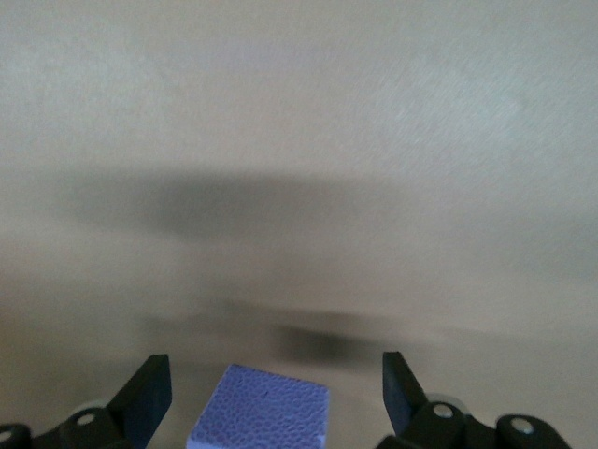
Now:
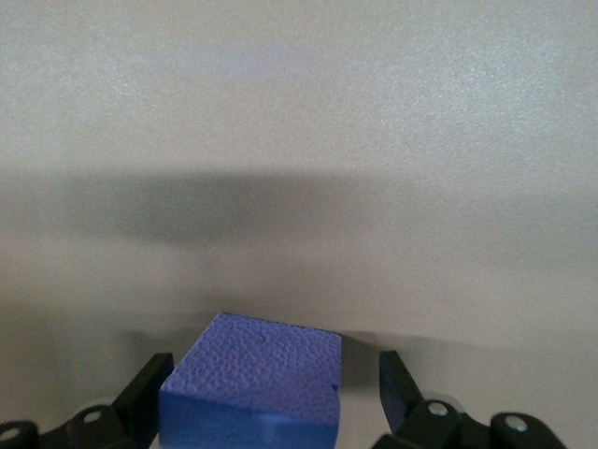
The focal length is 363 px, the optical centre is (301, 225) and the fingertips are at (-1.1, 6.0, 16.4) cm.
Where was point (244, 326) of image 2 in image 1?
[250, 379]
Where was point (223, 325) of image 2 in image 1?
[234, 378]
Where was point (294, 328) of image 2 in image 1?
[291, 381]
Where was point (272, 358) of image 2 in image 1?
[273, 411]
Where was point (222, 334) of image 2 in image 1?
[233, 387]
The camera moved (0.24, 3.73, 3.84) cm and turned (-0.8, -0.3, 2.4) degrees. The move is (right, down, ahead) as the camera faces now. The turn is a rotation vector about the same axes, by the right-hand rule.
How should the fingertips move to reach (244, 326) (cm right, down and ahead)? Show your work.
In image 1: (250, 379)
Lens distortion: small
With the camera's turn undone = (250, 379) rotated by (0.8, 0.3, -2.4) degrees = (259, 375)
Shift in y = 375 - 326 = 49 px
Pixels from centre = 375 - 225 = 150 px
Depth = (focal length * move down - pixels from centre * move ahead) / shift = (363 * 3.73 - 150 * 3.84) / 49 = (1353.99 - 576) / 49 = 777.99 / 49 = 15.9 cm
Right of the camera = (x - centre x) * depth / focal length = (244 - 301) * 15.9 / 363 = -2.5 cm
Down from the camera = (y - centre y) * depth / focal length = (326 - 225) * 15.9 / 363 = 4.4 cm
From the fingertips = (right, down, depth) - fingertips = (-2.5, 4.4, 15.9) - (-1.1, 6.0, 16.4) = (-1.4, -1.6, -0.5) cm
Between the fingers? maybe
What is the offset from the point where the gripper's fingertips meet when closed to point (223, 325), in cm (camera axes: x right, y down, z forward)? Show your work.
In image 1: (234, 378)
Lens distortion: small
With the camera's turn undone = (234, 378) rotated by (0.8, 0.3, -2.4) degrees = (243, 375)
Shift in y = 375 - 325 = 50 px
Pixels from centre = 375 - 225 = 150 px
Depth = (focal length * move down - pixels from centre * move ahead) / shift = (363 * 3.73 - 150 * 3.84) / 50 = (1353.99 - 576) / 50 = 777.99 / 50 = 15.6 cm
Right of the camera = (x - centre x) * depth / focal length = (223 - 301) * 15.6 / 363 = -3.4 cm
Down from the camera = (y - centre y) * depth / focal length = (325 - 225) * 15.6 / 363 = 4.3 cm
From the fingertips = (right, down, depth) - fingertips = (-3.4, 4.3, 15.6) - (-1.1, 6.0, 16.4) = (-2.3, -1.7, -0.8) cm
Between the fingers? no
